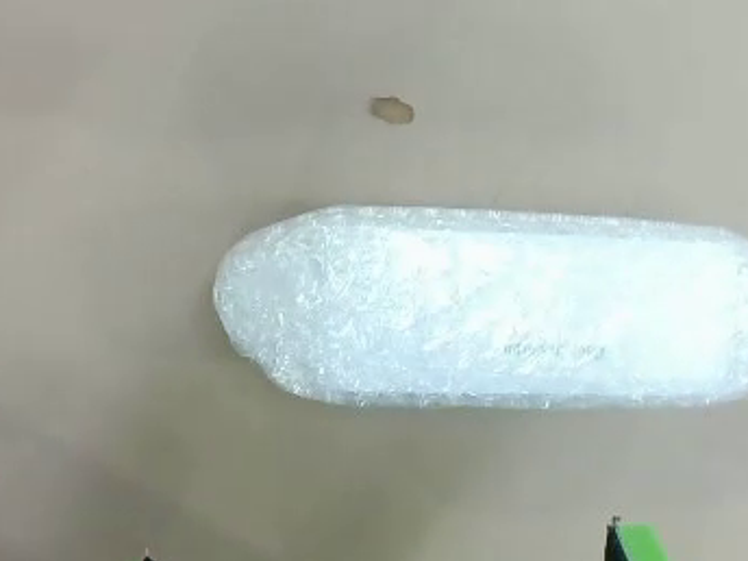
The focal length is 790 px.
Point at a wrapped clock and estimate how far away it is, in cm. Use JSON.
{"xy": [503, 309], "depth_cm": 21.4}
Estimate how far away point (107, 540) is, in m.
0.301
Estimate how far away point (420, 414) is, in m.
0.299
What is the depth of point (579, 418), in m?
0.302
